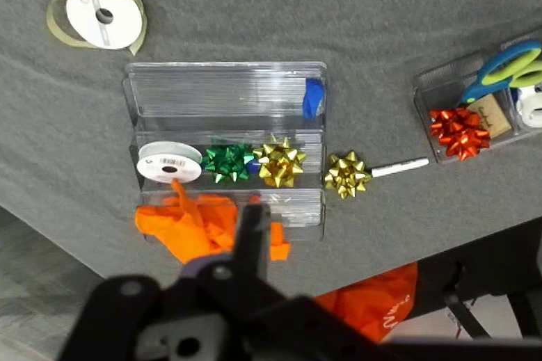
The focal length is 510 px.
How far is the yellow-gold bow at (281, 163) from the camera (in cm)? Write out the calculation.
Real size ~ 6.1 cm
Edge pixels: (260, 169), (305, 158)
Size in pixels = sqrt((305 - 260)**2 + (169 - 158)**2) = 46 px
Depth = focal length * real size / size in pixels = 510 * 6.1 / 46 = 67.6 cm
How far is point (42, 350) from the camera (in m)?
2.430
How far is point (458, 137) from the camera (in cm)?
65.5
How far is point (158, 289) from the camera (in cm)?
10.9
